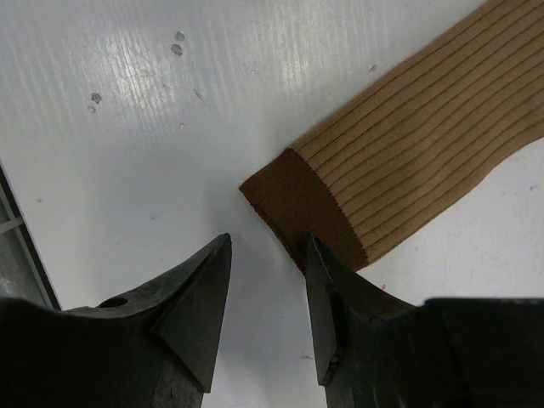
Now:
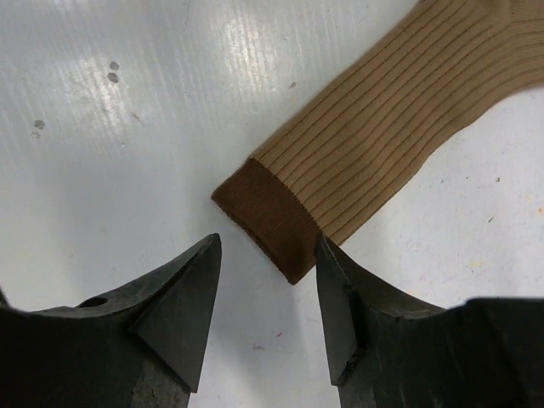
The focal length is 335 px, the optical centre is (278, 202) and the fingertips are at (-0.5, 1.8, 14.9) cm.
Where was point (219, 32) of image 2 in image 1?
[297, 3]
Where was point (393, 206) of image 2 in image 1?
[470, 213]
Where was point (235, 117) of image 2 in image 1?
[303, 101]
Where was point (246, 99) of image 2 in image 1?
[319, 81]
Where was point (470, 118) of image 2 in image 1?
out of view
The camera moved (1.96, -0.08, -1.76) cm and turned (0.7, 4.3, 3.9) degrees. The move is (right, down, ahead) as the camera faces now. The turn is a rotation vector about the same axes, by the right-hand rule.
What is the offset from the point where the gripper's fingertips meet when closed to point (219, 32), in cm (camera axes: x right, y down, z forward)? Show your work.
In image 1: (297, 3)
Lens distortion: small
With the camera's turn undone = (297, 3) rotated by (-0.7, -4.3, -3.9) degrees = (258, 9)
Shift in x = 258 − 219 = 39 px
Pixels from centre = 258 − 278 = -20 px
Depth = (focal length × move right − pixels from centre × move ahead) / shift = (335 × 1.96 − (-20) × (-1.76)) / 39 = (656.6 − 35.2) / 39 = 621.4 / 39 = 15.9 cm
Right of the camera = (x − centre x) × depth / focal length = (219 − 278) × 15.9 / 335 = -2.8 cm
Down from the camera = (y − centre y) × depth / focal length = (32 − 202) × 15.9 / 335 = -8.1 cm
Offset = (right, down, depth) − fingertips = (-2.8, -8.1, 15.9) − (-0.5, 1.8, 14.9) = (-2.3, -9.9, 1.0) cm
Between the fingers? no
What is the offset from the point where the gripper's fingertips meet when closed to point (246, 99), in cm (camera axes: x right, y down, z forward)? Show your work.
In image 1: (319, 81)
Lens distortion: small
With the camera's turn undone = (319, 81) rotated by (-0.7, -4.3, -3.9) degrees = (285, 85)
Shift in x = 285 − 246 = 39 px
Pixels from centre = 285 − 278 = 7 px
Depth = (focal length × move right − pixels from centre × move ahead) / shift = (335 × 1.96 − 7 × (-1.76)) / 39 = (656.6 − (-12.32)) / 39 = 668.92 / 39 = 17.2 cm
Right of the camera = (x − centre x) × depth / focal length = (246 − 278) × 17.2 / 335 = -1.6 cm
Down from the camera = (y − centre y) × depth / focal length = (99 − 202) × 17.2 / 335 = -5.3 cm
Offset = (right, down, depth) − fingertips = (-1.6, -5.3, 17.2) − (-0.5, 1.8, 14.9) = (-1.1, -7.1, 2.3) cm
Between the fingers? no
